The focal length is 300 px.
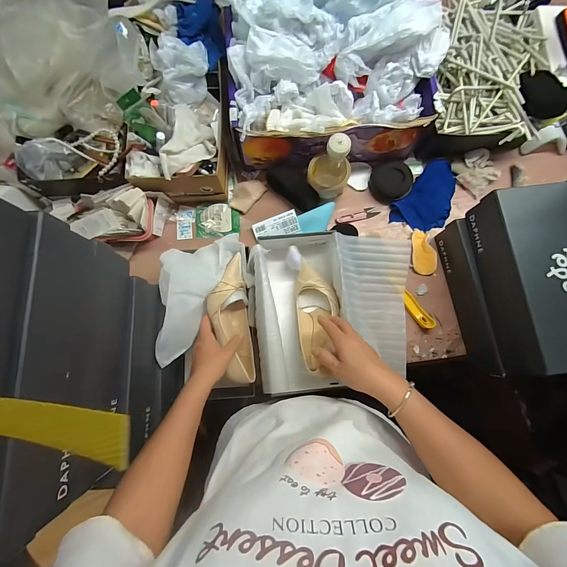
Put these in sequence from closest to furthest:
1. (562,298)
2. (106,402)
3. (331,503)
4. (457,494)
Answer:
1. (331,503)
2. (457,494)
3. (106,402)
4. (562,298)

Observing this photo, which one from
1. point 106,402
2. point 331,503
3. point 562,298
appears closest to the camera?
point 331,503

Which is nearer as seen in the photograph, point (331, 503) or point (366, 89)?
point (331, 503)

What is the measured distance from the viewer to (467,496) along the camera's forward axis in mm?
335

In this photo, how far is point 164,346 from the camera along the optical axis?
0.52 m

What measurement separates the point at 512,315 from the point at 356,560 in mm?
464

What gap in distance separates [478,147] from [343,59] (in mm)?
358

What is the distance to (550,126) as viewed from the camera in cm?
59.8

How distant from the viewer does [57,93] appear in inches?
21.48

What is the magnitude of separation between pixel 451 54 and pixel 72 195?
85.7 centimetres

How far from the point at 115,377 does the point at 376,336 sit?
453 millimetres

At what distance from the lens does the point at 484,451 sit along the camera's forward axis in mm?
356

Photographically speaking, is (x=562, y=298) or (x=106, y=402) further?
(x=562, y=298)

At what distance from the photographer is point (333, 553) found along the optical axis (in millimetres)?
211

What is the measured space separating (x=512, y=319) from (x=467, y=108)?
0.44 m

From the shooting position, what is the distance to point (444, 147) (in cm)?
64.8

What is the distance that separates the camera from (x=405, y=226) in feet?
2.21

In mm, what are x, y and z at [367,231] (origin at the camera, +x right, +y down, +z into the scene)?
(188, -117, 663)

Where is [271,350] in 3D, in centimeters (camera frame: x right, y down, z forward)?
(-2.2, 12.1, 54.2)

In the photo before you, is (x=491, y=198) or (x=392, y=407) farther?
(x=491, y=198)

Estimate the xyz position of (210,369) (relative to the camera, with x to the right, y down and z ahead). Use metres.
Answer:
(-0.123, 0.143, 0.499)

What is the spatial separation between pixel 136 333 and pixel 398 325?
1.578 ft

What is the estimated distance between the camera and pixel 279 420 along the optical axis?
417mm
